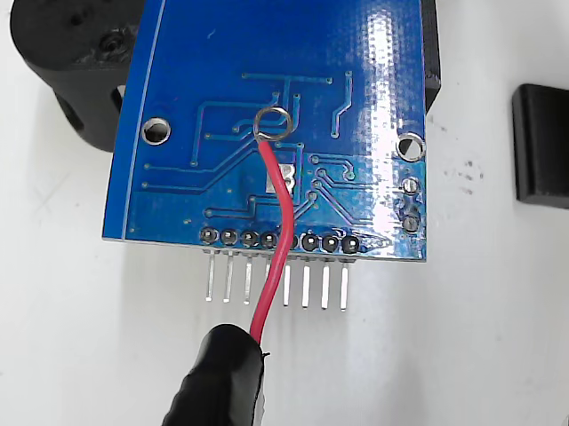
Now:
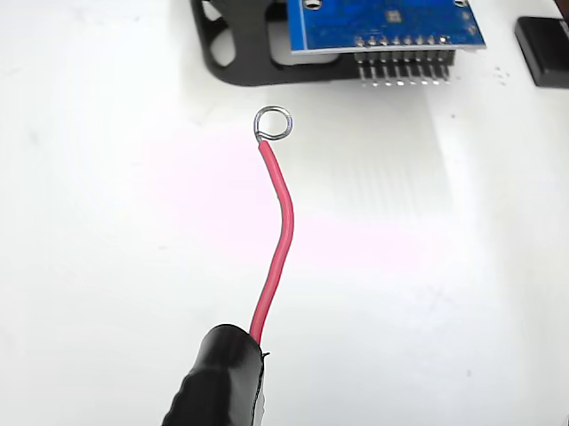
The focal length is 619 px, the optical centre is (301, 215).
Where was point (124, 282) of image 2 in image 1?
out of view
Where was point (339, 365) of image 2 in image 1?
out of view
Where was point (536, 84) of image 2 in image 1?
[519, 199]
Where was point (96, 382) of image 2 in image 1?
out of view
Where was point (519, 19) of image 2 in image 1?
[523, 86]
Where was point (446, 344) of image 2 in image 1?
out of view
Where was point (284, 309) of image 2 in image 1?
out of view
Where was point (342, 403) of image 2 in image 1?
out of view
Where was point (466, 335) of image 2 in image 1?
out of view
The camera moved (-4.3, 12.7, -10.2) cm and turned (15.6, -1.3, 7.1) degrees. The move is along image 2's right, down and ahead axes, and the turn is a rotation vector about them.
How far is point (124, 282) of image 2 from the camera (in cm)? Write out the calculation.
Same point in image 1: out of view, so can't triangulate
Estimated depth ≈ 29.2 cm
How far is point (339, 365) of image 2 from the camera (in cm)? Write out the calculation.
Same point in image 1: out of view, so can't triangulate
Estimated depth ≈ 26.6 cm
